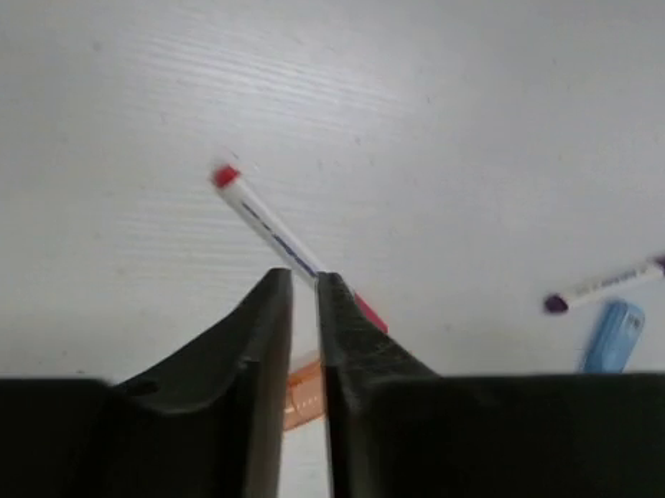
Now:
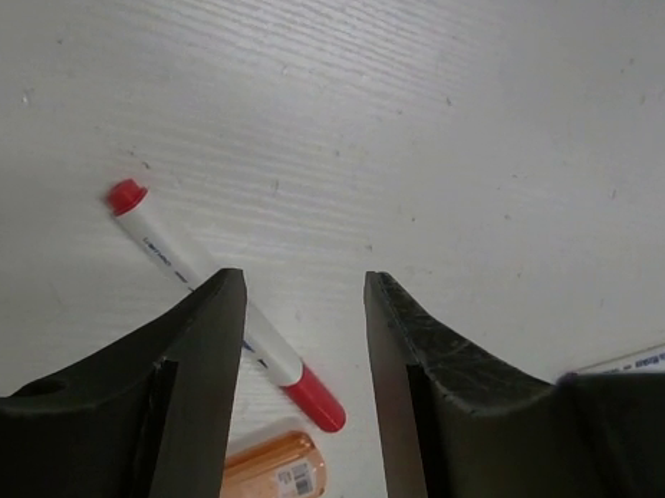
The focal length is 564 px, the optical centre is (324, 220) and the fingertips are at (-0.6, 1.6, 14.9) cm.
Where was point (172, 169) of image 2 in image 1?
[253, 157]
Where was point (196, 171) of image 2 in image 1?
[268, 157]
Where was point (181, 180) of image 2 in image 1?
[260, 165]
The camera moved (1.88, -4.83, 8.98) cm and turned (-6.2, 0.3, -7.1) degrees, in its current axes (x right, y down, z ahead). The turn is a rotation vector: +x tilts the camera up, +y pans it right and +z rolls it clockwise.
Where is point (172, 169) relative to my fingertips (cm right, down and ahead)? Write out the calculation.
In image 1: (253, 157)
Lens distortion: small
Corrected for the turn = (253, 157) rotated by (6.2, -0.3, 7.1) degrees = (261, 86)
Disparity in x = 261 - 172 = 89 px
Pixels from centre = 261 - 324 = -63 px
Depth = (focal length · move right - pixels from centre · move ahead) / disparity = (564 · 1.88 - (-63) · 8.98) / 89 = (1060.32 - (-565.74)) / 89 = 1626.06 / 89 = 18.3 cm
Right of the camera = (x - centre x) · depth / focal length = (172 - 324) · 18.3 / 564 = -4.9 cm
Down from the camera = (y - centre y) · depth / focal length = (169 - 220) · 18.3 / 564 = -1.7 cm
From the fingertips = (right, down, depth) - fingertips = (-4.9, -1.7, 18.3) - (-0.6, 1.6, 14.9) = (-4.3, -3.3, 3.4) cm
Between the fingers? no
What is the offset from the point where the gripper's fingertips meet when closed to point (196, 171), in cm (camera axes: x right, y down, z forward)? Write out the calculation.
In image 1: (268, 157)
Lens distortion: small
Corrected for the turn = (268, 157) rotated by (6.2, -0.3, 7.1) degrees = (276, 87)
Disparity in y = 87 - 171 = -84 px
Pixels from centre = 87 - 220 = -133 px
Depth = (focal length · move down - pixels from centre · move ahead) / disparity = (564 · (-4.83) - (-133) · 8.98) / (-84) = (-2724.12 - (-1194.34)) / (-84) = -1529.78 / (-84) = 18.2 cm
Right of the camera = (x - centre x) · depth / focal length = (196 - 324) · 18.2 / 564 = -4.1 cm
Down from the camera = (y - centre y) · depth / focal length = (171 - 220) · 18.2 / 564 = -1.6 cm
From the fingertips = (right, down, depth) - fingertips = (-4.1, -1.6, 18.2) - (-0.6, 1.6, 14.9) = (-3.5, -3.2, 3.3) cm
Between the fingers? no
